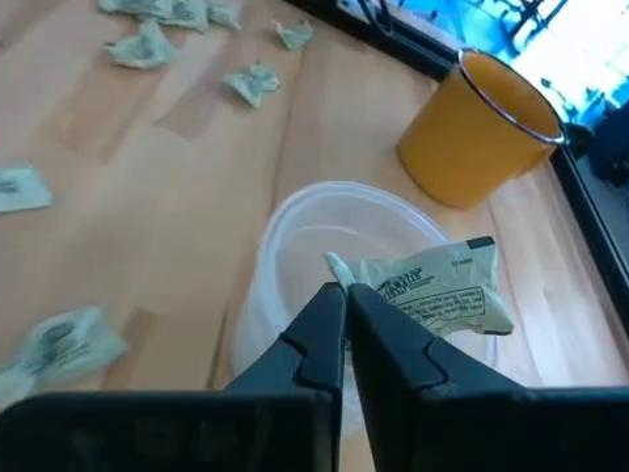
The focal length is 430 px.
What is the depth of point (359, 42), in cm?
50.3
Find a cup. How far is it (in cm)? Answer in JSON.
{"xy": [484, 131], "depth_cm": 31.8}
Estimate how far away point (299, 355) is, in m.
0.07
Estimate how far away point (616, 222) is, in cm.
276.9
